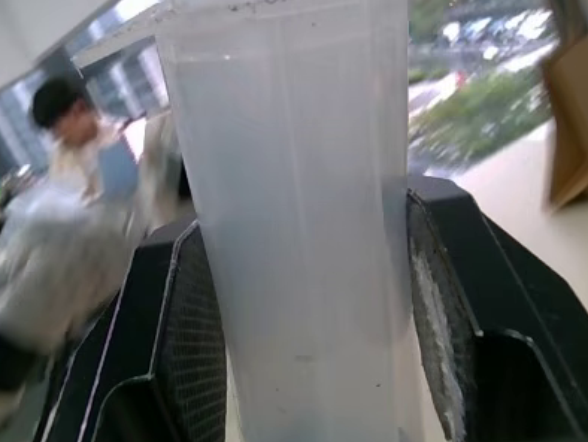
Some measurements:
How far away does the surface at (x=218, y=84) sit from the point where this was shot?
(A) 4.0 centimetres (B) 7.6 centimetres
(B)
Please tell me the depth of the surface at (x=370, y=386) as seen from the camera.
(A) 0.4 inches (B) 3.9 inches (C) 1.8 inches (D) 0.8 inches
(B)
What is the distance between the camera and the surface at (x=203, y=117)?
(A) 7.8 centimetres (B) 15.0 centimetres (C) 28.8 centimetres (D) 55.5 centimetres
(A)
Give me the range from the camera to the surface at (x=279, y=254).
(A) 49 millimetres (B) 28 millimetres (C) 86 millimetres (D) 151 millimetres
(C)
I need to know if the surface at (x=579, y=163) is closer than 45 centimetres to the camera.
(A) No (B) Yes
(A)
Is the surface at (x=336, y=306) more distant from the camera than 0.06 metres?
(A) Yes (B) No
(A)
